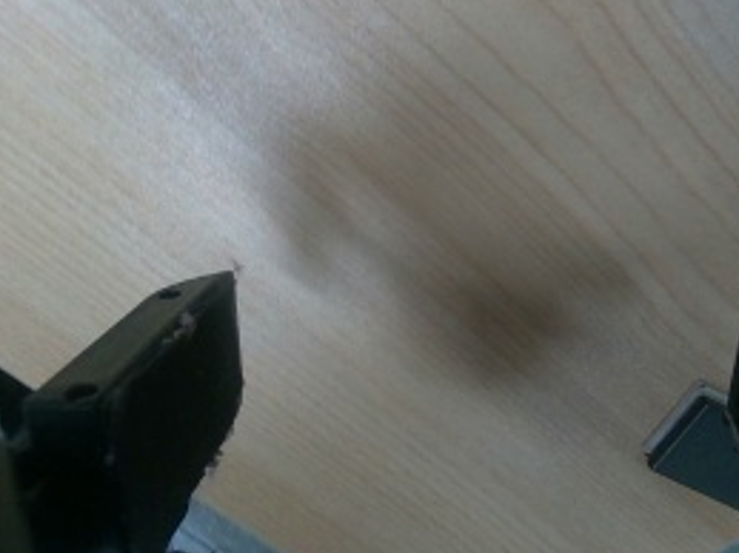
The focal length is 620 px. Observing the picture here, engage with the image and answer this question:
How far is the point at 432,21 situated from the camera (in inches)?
4.14

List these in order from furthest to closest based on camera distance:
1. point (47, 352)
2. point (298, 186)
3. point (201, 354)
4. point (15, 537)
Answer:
point (47, 352) > point (298, 186) > point (201, 354) > point (15, 537)

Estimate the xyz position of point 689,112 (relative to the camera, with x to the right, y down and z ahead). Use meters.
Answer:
(0.056, -0.029, 0.104)

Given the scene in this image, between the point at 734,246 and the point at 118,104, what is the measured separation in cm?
11.9

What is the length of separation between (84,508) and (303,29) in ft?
0.265

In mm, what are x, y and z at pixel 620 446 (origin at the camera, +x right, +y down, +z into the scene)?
(55, 37, 132)

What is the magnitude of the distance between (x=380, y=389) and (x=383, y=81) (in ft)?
0.209

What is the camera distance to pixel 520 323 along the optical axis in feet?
0.407

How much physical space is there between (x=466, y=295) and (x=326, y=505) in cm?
6.5

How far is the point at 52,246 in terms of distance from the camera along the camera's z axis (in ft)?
0.434

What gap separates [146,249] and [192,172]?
20mm

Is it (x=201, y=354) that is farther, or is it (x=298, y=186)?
(x=298, y=186)

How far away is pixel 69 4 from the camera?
0.113 m

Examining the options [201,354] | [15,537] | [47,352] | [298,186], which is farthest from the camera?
[47,352]

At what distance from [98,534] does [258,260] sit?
0.067 metres

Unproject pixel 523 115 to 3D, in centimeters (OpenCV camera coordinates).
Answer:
(2.8, -2.9, 10.9)

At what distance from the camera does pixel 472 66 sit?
0.107m

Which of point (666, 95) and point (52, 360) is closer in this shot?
point (666, 95)

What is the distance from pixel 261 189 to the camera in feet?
0.397

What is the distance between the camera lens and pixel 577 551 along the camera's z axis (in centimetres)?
14.5

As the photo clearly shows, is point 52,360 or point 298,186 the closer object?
point 298,186

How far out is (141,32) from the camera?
0.113m

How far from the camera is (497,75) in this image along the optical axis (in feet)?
0.351
